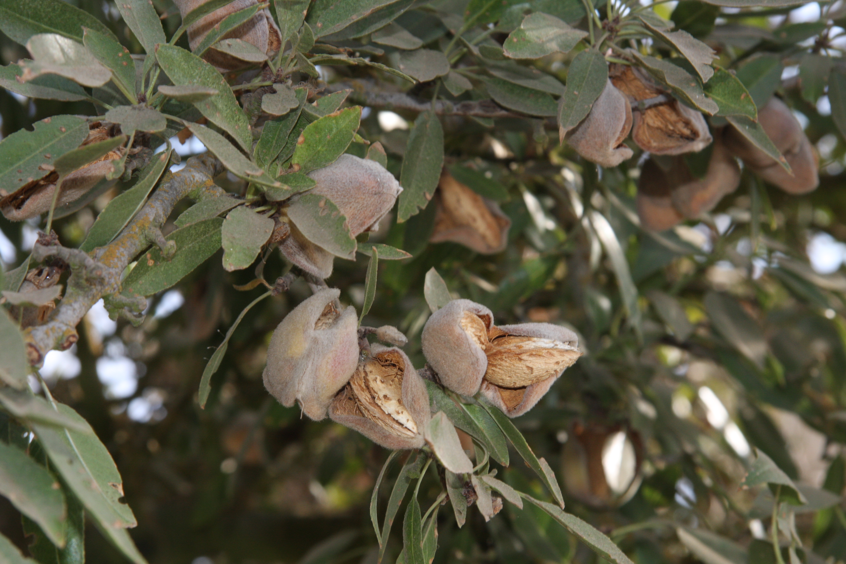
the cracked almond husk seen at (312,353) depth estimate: 32.6 centimeters
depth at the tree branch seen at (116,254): 32.6 centimeters
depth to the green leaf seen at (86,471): 30.2 centimeters
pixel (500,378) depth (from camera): 35.6 centimeters
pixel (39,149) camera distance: 33.3 centimeters
